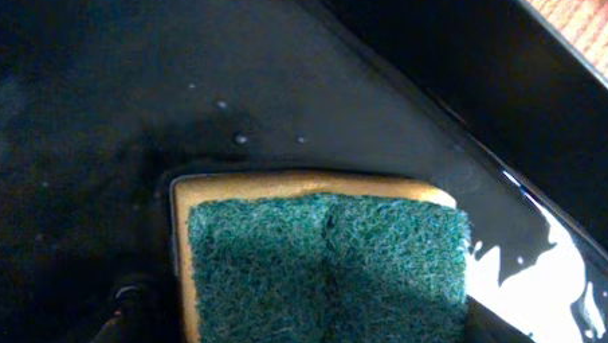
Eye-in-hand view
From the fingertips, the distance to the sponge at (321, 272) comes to 2.3 centimeters.
